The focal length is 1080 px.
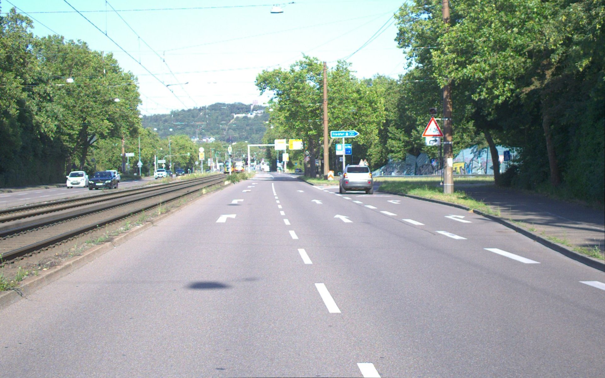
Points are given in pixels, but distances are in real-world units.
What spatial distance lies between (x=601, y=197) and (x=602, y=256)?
71.0 feet

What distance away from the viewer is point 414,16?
74872mm

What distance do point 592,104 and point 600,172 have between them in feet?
13.4

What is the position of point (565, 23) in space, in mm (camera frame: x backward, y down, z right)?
(-43743, -6500, 10739)

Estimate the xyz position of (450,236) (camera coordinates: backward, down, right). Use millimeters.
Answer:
(-23034, 1093, 3205)

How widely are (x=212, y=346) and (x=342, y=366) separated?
54.3 inches

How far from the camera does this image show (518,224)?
28.0 m

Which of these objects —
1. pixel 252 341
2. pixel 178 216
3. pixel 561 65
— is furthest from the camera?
pixel 561 65

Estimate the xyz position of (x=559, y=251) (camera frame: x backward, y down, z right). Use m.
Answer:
(-19.00, 1.16, 4.56)

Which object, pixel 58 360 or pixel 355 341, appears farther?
pixel 355 341

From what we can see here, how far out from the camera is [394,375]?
7.80 metres

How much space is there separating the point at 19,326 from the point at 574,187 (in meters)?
40.9

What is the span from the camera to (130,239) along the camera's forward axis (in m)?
21.6

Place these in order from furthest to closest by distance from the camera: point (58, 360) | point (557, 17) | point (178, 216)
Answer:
point (557, 17) → point (178, 216) → point (58, 360)

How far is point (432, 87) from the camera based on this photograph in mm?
67193

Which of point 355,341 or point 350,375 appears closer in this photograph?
point 350,375

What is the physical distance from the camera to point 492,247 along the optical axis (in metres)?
20.0

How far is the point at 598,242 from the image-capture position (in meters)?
19.8

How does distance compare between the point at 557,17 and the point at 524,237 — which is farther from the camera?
the point at 557,17

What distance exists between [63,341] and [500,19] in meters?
46.2

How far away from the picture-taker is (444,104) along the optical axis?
66996 millimetres

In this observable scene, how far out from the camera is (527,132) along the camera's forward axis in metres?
66.1

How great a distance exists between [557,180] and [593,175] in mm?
13488
